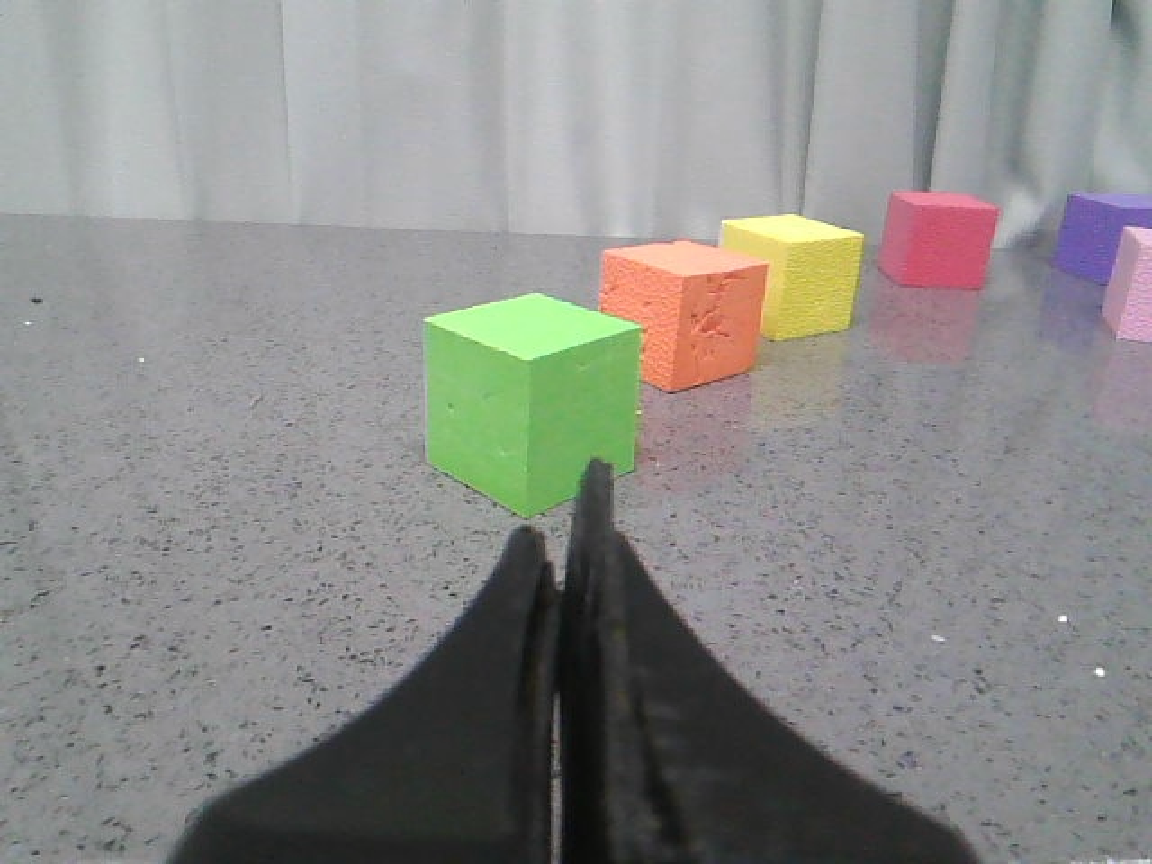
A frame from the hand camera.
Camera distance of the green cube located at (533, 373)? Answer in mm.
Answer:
300 millimetres.
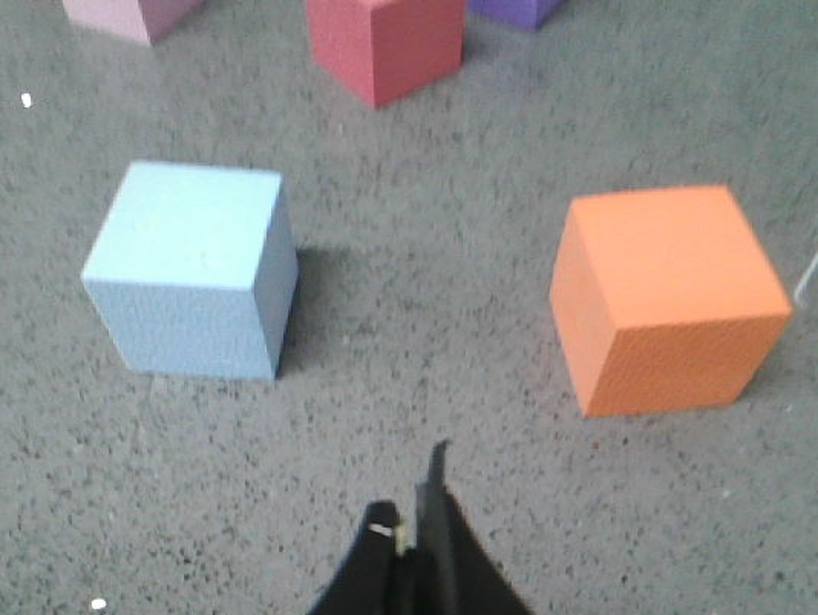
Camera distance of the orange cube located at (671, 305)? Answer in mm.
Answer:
248 millimetres.
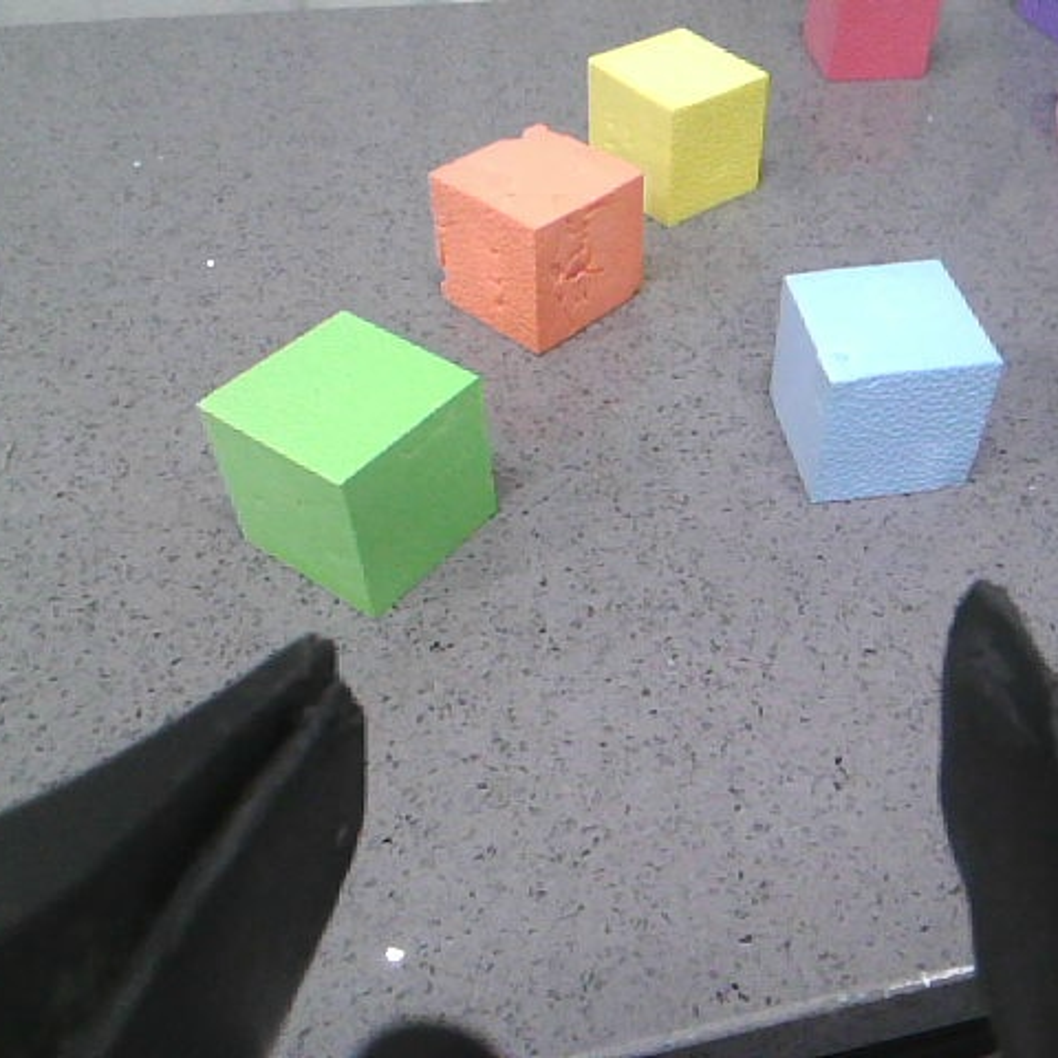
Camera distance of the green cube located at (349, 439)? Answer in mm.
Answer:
317 millimetres.
